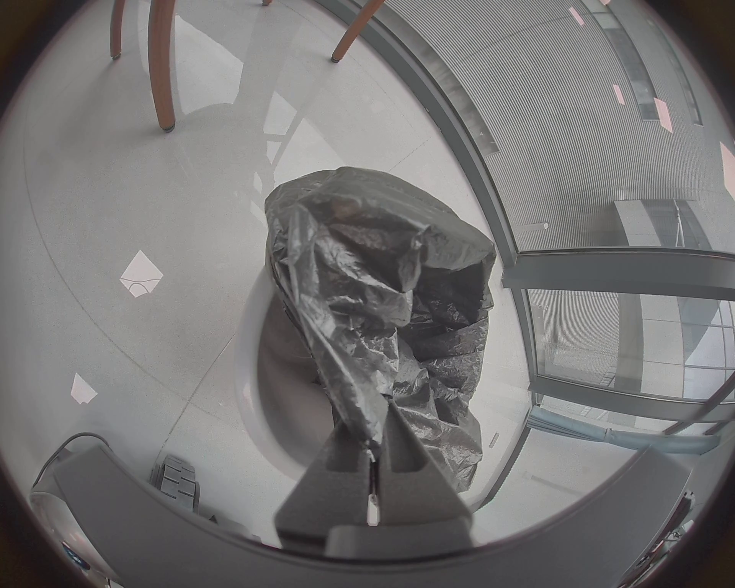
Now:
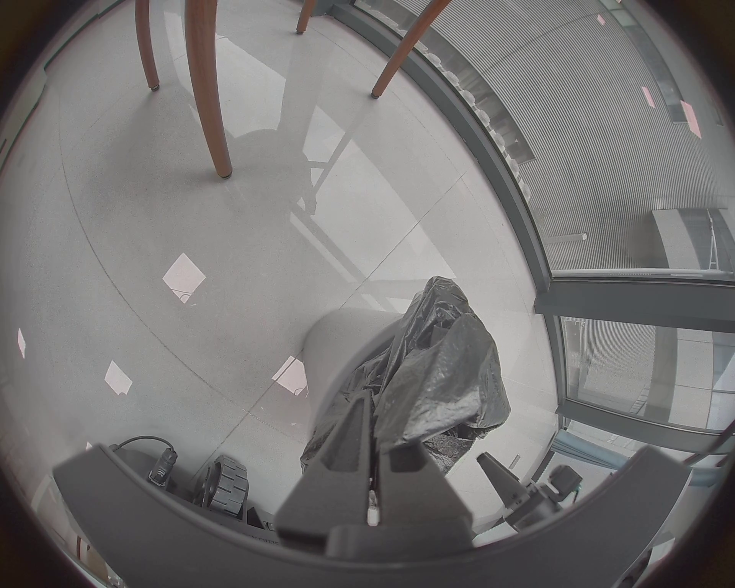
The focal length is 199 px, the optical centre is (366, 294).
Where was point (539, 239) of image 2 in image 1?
[505, 214]
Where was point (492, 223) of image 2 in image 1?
[457, 194]
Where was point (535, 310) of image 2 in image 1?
[503, 285]
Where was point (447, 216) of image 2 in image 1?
[409, 181]
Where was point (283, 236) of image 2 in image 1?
[223, 189]
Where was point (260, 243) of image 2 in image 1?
[197, 197]
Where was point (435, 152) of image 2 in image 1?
[397, 119]
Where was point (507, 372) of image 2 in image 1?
hidden
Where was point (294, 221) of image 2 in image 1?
[237, 173]
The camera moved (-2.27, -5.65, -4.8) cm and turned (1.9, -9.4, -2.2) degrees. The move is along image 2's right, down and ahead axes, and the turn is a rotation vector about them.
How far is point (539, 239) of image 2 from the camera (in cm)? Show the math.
Same point in image 1: (505, 214)
Lens distortion: too large to triangulate
Depth: about 62.8 cm
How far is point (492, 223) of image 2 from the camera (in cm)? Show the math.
Same point in image 1: (457, 194)
Lens distortion: too large to triangulate
Depth: about 57.1 cm
